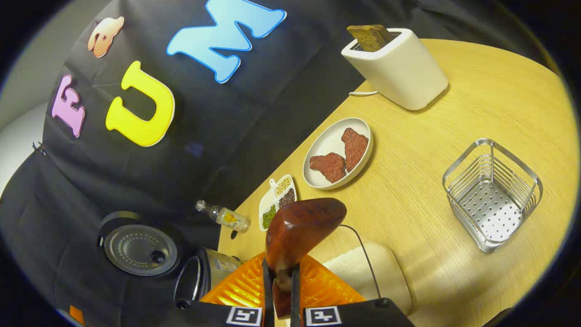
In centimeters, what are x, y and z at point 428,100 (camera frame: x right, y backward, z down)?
(26.8, -30.0, -14.0)

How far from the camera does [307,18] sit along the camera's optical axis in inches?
19.76

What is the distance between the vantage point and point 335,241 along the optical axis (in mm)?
330

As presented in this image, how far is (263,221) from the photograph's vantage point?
0.549 metres

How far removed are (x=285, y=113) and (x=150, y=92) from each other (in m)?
0.517

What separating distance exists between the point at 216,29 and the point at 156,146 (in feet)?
1.782

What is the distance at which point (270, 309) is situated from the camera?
0.063 metres

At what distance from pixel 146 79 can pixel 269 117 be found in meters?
0.508

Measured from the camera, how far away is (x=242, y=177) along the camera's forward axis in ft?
2.603

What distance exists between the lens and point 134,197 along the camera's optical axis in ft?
2.400

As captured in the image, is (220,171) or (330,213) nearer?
(330,213)

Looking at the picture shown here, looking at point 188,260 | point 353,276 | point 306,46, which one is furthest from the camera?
point 306,46

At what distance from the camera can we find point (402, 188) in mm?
290

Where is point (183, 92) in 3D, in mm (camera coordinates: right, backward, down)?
(-374, -591, -287)

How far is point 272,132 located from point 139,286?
113.3cm

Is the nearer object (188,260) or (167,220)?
(188,260)

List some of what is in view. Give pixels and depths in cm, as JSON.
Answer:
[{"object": "wooden spoon", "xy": [302, 230], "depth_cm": 7.9}, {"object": "white container", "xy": [391, 273], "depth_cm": 19.1}]

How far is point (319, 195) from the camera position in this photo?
457mm
